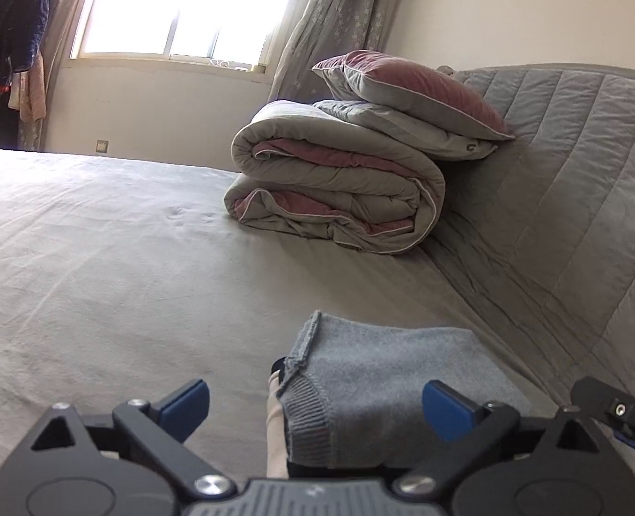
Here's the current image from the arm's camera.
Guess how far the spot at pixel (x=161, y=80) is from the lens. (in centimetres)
Roughly 186.0 centimetres.
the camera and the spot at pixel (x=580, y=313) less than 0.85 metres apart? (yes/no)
Yes.
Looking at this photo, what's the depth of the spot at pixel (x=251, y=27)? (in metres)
Roughly 1.933 metres.
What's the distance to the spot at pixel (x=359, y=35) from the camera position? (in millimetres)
Roughly 1864 millimetres.
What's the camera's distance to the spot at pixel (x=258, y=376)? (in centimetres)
Roughly 35.4 centimetres.
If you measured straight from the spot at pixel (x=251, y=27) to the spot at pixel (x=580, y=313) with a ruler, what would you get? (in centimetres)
Roughly 236.5 centimetres.
